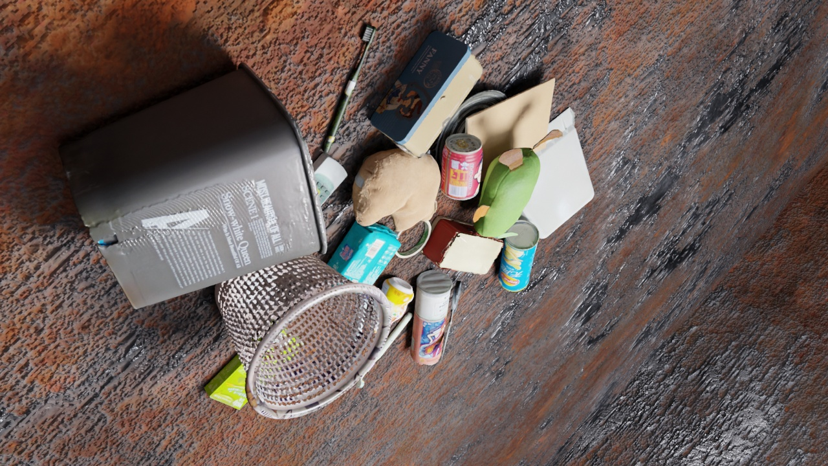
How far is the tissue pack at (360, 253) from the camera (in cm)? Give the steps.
Opposite edges: (383, 225), (347, 279)
Physical span parallel to the image plane ≈ 10.9 cm
Span in pixels = √((383 − 347)² + (279 − 225)²) = 65 px
Focal length ≈ 590 px
Distance from the camera = focal length × physical span ÷ span in pixels = 590 × 10.9 ÷ 65 = 98.9 cm
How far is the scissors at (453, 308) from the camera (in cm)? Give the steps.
Opposite edges: (462, 281), (440, 356)
Physical span parallel to the image plane ≈ 16.5 cm
Span in pixels = √((462 − 440)² + (356 − 281)²) = 78 px
Distance from the camera = focal length × physical span ÷ span in pixels = 590 × 16.5 ÷ 78 = 124.8 cm
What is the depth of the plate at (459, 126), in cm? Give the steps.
Opposite edges: (429, 152), (496, 89)
Physical span parallel to the image plane ≈ 15.9 cm
Span in pixels = √((496 − 429)² + (152 − 89)²) = 92 px
Distance from the camera = focal length × physical span ÷ span in pixels = 590 × 15.9 ÷ 92 = 102.0 cm
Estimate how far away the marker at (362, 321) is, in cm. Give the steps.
Opposite edges: (360, 293), (361, 337)
Physical span parallel to the image plane ≈ 8.2 cm
Span in pixels = √((361 − 360)² + (337 − 293)²) = 44 px
Distance from the camera = focal length × physical span ÷ span in pixels = 590 × 8.2 ÷ 44 = 110.0 cm
